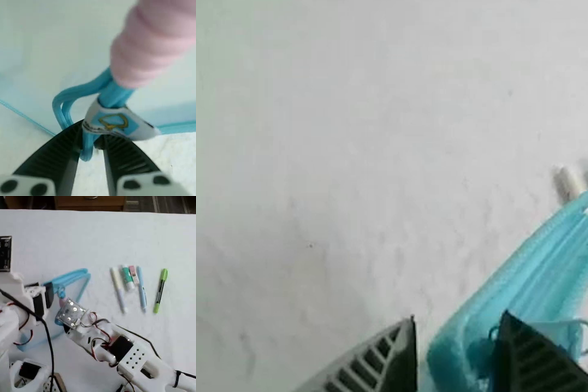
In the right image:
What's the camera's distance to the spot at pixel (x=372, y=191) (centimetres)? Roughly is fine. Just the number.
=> 38
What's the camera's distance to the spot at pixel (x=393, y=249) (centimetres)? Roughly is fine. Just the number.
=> 36
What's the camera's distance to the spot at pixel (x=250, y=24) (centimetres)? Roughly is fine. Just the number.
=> 43
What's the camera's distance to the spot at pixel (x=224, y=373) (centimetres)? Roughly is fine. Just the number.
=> 32
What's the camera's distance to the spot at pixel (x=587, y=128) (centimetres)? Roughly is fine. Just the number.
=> 42
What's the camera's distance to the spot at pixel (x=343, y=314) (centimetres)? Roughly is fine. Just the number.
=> 34
